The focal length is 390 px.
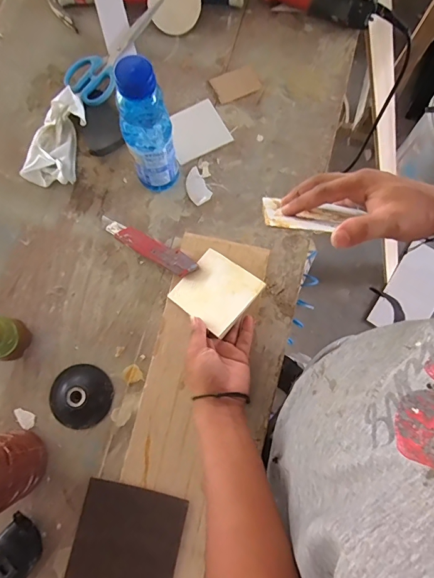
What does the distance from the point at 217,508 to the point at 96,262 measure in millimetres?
368

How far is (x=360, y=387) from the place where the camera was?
316 millimetres

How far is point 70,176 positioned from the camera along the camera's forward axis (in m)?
0.592

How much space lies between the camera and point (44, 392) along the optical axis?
1.747 feet

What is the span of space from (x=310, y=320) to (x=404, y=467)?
1.119m

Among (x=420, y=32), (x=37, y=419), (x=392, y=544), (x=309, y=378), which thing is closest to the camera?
(x=392, y=544)

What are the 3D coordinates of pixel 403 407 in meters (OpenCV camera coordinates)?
(0.131, 0.083, 0.271)

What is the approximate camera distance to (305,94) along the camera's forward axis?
2.060 feet

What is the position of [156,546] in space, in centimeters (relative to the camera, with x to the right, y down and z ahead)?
(-7.4, 31.7, 47.7)

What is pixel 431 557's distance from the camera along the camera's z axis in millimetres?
169

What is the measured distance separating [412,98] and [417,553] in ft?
5.716

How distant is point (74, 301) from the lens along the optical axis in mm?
559

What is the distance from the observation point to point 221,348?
502 mm

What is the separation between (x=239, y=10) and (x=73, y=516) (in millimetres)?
819

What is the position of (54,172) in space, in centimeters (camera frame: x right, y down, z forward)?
(-24.4, -17.5, 58.1)

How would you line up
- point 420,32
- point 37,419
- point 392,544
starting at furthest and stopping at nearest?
point 420,32, point 37,419, point 392,544

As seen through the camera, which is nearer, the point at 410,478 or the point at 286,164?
the point at 410,478

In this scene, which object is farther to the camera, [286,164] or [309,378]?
[286,164]

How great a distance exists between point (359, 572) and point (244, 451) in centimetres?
22.0

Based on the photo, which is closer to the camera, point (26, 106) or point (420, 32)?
point (26, 106)

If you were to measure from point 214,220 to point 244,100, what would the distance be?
8.46 inches

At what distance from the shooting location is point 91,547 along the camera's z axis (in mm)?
473

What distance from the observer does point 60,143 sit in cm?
61.2
